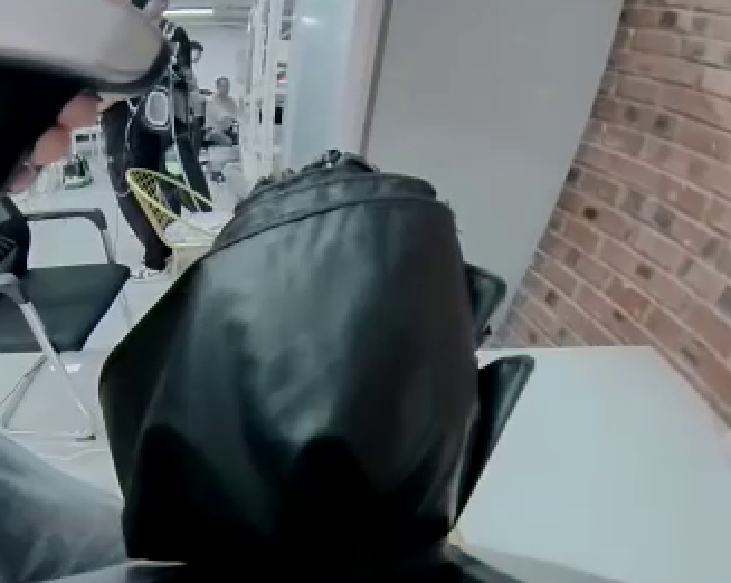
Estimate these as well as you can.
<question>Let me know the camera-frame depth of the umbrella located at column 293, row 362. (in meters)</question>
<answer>Somewhere near 0.069m.</answer>
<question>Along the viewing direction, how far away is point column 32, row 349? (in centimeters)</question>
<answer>Roughly 65.8cm.</answer>
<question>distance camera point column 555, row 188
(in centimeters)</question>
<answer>The depth is 72.7cm.</answer>
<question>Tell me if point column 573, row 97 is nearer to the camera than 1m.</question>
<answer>yes</answer>
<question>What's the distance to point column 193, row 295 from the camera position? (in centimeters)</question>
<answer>That's 7.6cm.</answer>
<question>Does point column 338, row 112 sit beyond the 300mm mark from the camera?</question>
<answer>yes</answer>
